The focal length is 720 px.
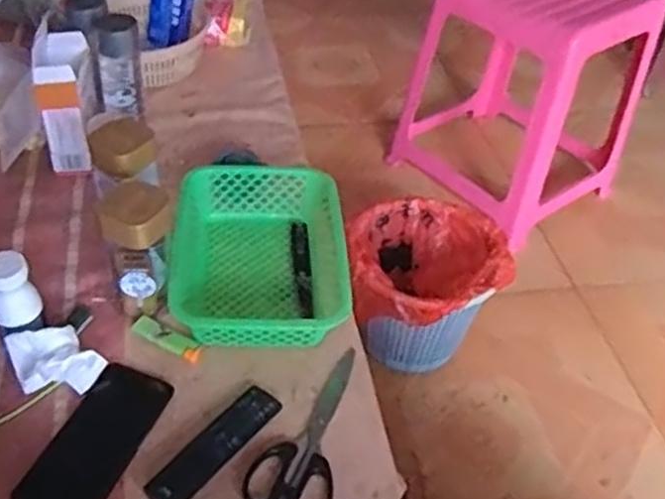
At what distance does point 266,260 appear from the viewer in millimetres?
834

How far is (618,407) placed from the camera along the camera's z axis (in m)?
1.29

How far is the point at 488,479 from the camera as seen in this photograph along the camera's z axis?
1145mm

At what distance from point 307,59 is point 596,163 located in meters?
0.79

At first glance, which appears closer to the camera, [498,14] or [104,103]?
[104,103]

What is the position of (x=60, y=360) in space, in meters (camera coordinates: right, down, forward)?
(-0.263, 0.107, 0.668)

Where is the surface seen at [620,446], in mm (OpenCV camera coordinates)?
(450, 312, 1224)

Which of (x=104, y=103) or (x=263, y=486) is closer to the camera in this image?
(x=263, y=486)

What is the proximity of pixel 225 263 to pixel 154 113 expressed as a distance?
315mm

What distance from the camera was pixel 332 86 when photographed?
1.92 metres

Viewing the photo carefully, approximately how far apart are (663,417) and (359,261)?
579mm

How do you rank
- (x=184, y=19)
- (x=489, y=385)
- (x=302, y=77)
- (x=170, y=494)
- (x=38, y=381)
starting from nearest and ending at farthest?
(x=170, y=494), (x=38, y=381), (x=184, y=19), (x=489, y=385), (x=302, y=77)

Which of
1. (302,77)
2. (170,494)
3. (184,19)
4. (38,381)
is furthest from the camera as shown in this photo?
(302,77)

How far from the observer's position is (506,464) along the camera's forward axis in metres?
1.16

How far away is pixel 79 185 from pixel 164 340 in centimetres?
28.8

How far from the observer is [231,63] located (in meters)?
1.11

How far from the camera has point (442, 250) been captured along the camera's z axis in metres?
1.28

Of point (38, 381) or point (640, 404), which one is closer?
point (38, 381)

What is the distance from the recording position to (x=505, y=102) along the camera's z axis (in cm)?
178.4

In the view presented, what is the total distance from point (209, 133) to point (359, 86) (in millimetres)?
961

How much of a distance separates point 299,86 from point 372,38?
0.876 feet

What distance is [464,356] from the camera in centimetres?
132.4

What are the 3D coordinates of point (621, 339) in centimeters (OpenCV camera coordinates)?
(51.5, 16.1, 138.8)
